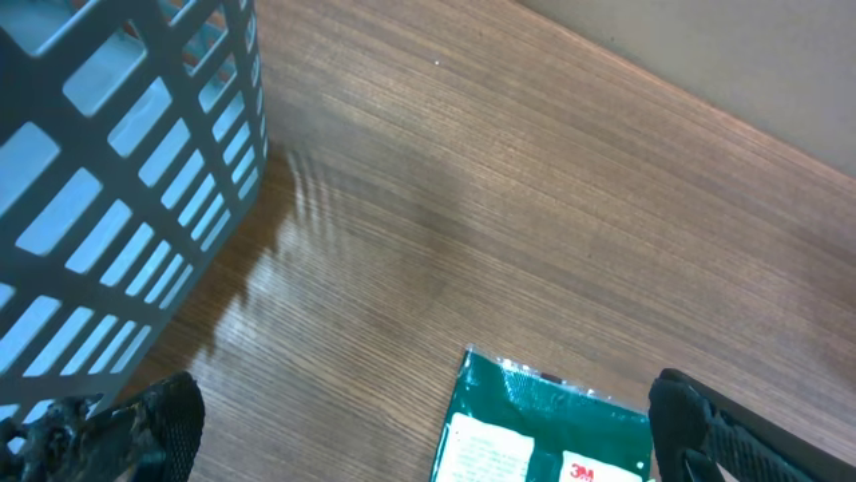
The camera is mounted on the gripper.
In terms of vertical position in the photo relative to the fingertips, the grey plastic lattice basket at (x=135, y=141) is further up.
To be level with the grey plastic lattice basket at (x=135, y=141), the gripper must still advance 3 in.
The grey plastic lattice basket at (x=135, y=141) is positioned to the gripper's left.
